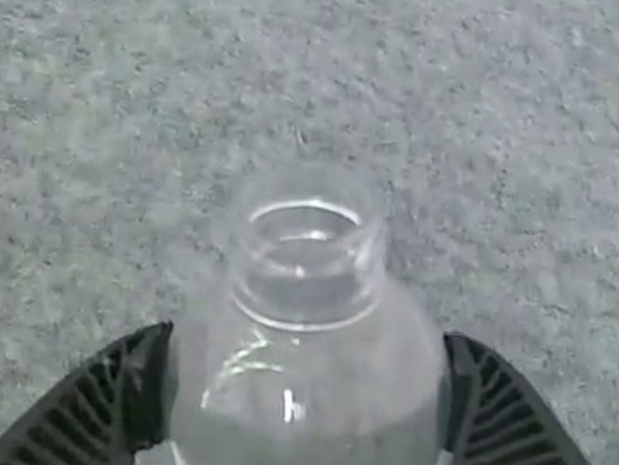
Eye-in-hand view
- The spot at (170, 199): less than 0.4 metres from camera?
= yes
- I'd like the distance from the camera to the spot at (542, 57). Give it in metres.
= 0.322
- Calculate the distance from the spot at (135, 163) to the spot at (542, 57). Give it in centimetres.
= 18.3
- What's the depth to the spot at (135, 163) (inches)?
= 8.9
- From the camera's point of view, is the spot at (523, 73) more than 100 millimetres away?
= yes
